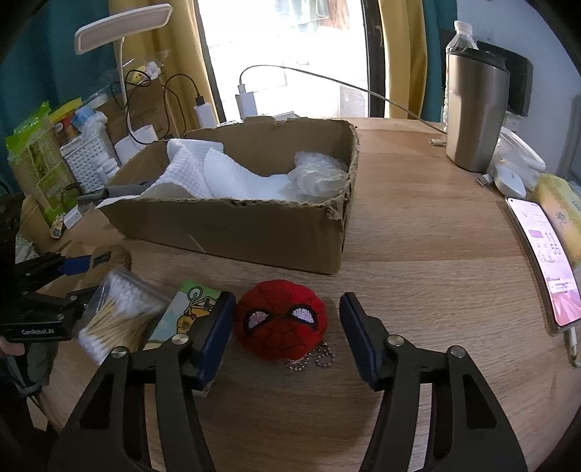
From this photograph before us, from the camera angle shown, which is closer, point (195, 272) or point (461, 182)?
point (195, 272)

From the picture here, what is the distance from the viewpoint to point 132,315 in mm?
117

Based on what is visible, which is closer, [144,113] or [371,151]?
[371,151]

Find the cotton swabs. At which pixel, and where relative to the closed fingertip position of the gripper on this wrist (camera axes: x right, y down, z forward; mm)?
[116, 312], offset (-118, 15, -15)

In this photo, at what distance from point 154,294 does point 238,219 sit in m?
0.094

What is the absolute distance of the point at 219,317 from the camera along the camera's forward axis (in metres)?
0.094

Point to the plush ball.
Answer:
(281, 320)

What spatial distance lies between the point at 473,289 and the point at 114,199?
294mm

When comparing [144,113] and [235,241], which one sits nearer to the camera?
[235,241]

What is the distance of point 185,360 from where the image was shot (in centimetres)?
6.7

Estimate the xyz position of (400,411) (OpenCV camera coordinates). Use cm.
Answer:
(3.1, 4.8, 4.2)

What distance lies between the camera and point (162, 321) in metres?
0.119

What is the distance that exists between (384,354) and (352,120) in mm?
418

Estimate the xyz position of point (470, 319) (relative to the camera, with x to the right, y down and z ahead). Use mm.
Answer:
(127, 57, 108)

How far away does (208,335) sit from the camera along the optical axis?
0.262ft

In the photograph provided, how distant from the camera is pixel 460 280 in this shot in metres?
0.129

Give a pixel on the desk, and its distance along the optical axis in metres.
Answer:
(418,254), 0.154 metres

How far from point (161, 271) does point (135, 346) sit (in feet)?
0.270

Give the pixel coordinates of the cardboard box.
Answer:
[232, 229]

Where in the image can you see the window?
[287,55]

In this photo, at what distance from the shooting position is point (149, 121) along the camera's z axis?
374mm

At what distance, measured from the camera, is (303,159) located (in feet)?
0.636
